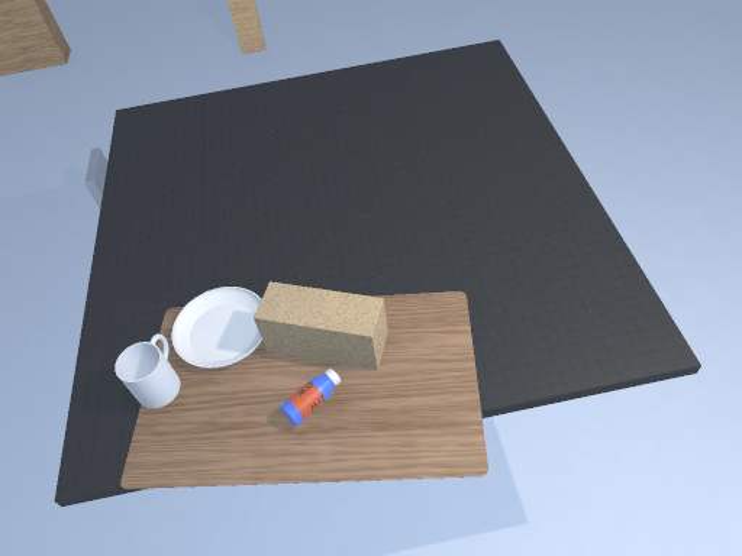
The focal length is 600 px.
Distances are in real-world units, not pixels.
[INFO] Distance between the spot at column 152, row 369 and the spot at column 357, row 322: 15.3 inches
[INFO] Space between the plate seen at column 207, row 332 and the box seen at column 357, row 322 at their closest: 0.3 inches
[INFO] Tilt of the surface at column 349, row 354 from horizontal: 90°
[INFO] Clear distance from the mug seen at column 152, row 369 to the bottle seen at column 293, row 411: 7.7 inches
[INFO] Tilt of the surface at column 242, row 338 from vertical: 89°
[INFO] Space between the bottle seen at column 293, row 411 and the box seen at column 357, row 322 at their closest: 1.0 inches
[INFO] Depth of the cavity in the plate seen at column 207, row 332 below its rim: 0.8 inches
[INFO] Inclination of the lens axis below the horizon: 51°
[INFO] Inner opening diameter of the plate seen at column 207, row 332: 6.9 inches
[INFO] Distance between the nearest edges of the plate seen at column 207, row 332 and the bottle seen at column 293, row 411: 4.8 inches
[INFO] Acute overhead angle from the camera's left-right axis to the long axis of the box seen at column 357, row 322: 14°
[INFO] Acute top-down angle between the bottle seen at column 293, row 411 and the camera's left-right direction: 45°
